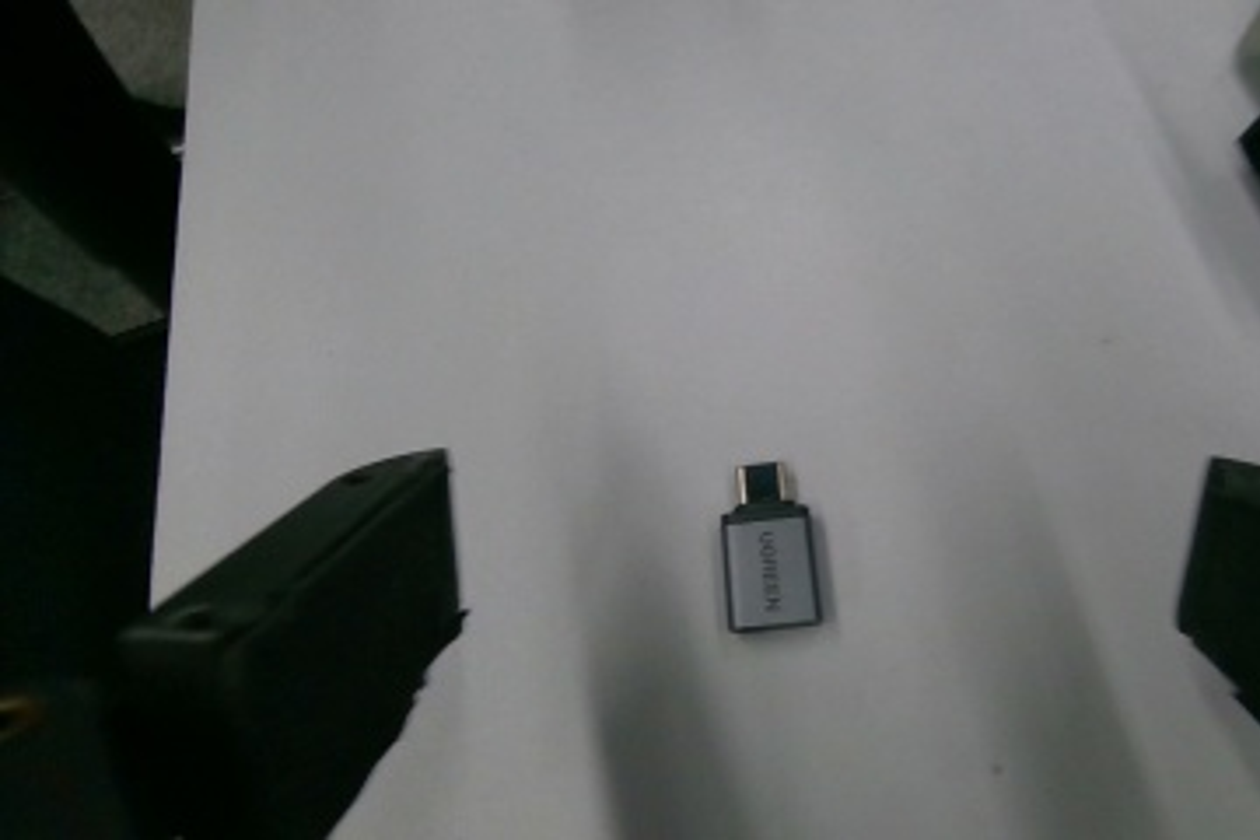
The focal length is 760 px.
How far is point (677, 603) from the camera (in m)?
0.123
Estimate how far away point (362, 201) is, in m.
0.160
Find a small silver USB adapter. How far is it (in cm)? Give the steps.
Pixel: (764, 565)
Edge pixels: (759, 463), (775, 627)
Span in the image = √((775 - 759)² + (627 - 463)²) = 165 px
True span ≈ 2.6 cm
Distance from the camera = focal length × true span / span in the image = 760 × 2.6 / 165 = 12.0 cm
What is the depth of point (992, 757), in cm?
11.0
